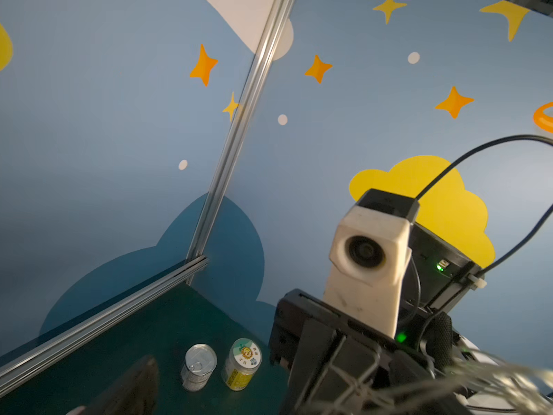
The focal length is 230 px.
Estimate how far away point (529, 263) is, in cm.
50.1
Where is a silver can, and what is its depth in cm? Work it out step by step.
Position in the image: (199, 366)
Opposite edges: (183, 363), (212, 372)
Size in the image = √((212 - 183)² + (372 - 363)²) = 30 px
True size ≈ 6.6 cm
Distance from the camera = focal length × true size / size in the image = 230 × 6.6 / 30 = 50.6 cm
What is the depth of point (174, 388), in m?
0.52
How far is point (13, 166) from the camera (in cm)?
26.6
